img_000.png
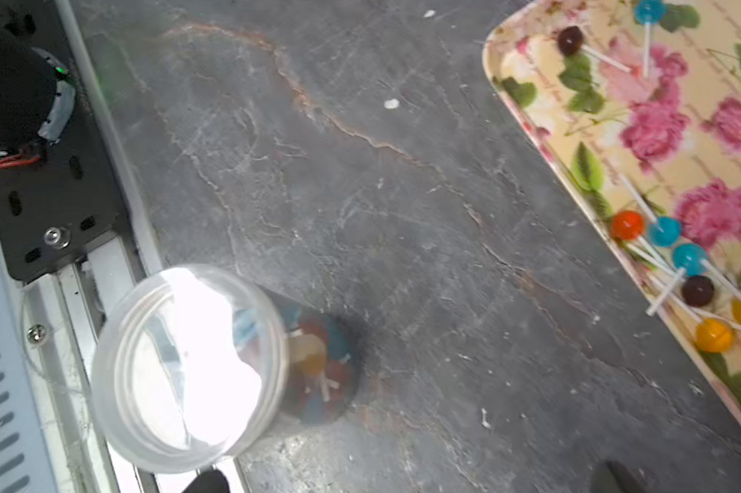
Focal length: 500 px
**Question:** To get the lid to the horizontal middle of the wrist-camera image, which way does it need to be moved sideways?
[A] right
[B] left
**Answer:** A

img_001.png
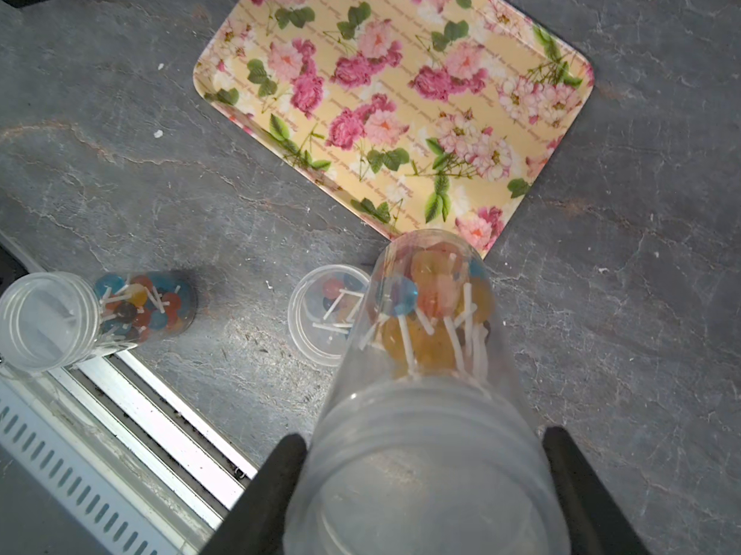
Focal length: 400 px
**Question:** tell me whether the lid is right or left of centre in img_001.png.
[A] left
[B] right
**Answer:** A

